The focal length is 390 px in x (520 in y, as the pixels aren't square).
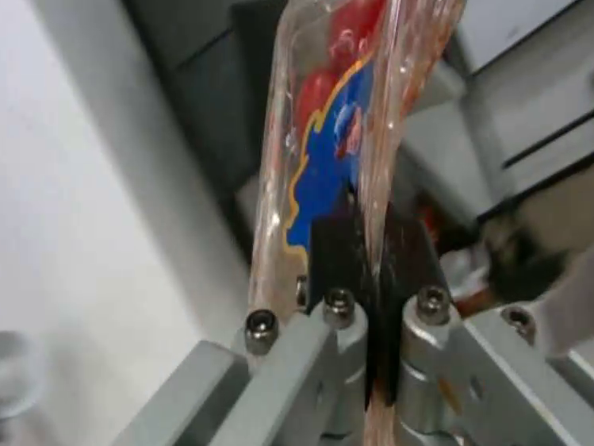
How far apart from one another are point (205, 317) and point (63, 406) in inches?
16.80

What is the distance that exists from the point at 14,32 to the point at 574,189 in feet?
9.54

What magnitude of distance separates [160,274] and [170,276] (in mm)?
18

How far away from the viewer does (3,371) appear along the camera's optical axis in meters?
0.78

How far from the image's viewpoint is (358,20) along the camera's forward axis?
12.8 cm

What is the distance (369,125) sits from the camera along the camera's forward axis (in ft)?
0.39

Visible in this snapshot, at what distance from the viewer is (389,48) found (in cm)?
11.3

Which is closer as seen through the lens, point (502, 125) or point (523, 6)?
point (523, 6)

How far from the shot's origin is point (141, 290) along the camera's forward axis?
2.664 feet

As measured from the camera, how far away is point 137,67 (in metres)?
0.87

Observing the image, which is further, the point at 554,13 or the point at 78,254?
the point at 554,13

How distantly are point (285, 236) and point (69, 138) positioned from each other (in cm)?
75.3

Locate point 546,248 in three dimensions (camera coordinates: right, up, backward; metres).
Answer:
(1.445, -0.113, -2.126)

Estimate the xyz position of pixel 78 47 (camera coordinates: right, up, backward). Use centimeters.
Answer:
(-41.3, 25.1, -75.6)

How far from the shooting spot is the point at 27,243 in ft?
2.82

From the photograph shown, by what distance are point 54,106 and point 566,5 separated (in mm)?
2796

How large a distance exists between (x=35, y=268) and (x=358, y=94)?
952 millimetres

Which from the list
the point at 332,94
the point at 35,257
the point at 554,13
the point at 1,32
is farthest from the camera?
the point at 554,13

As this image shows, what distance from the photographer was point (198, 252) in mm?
875

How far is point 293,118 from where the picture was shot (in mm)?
145

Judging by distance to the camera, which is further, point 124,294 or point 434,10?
point 124,294

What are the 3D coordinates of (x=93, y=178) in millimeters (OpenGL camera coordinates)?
(-387, 65, -766)

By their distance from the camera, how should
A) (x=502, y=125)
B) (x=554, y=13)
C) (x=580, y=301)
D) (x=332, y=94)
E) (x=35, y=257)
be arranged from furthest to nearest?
(x=502, y=125) → (x=554, y=13) → (x=35, y=257) → (x=580, y=301) → (x=332, y=94)
